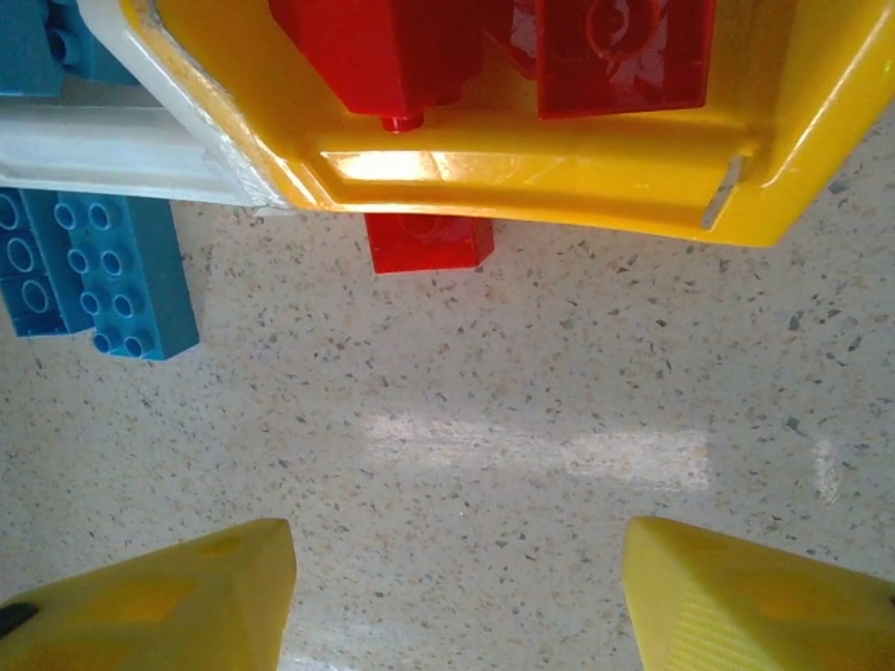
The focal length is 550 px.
<question>If a robot used the blue lego at (126, 250)'s position as its estimate of where the translucent red lego at (393, 56) is, which way would that estimate be off in the image, right or left?
A) right
B) left</question>
<answer>B</answer>
<question>Towing the blue lego at (126, 250) and the translucent red lego at (393, 56) away from the lens together, is the blue lego at (126, 250) the trailing one?
A) yes
B) no</question>
<answer>B</answer>
<question>Suppose a depth-based mist overlay is applied to the picture. Which of the blue lego at (126, 250) or the translucent red lego at (393, 56) would be hidden more by the mist?
A) the blue lego
B) the translucent red lego</question>
<answer>A</answer>
<question>With pixel x growing to the right, is the gripper's x-coordinate larger or smaller than the blue lego at (126, 250)'s in the camera image?
A) smaller
B) larger</question>
<answer>B</answer>
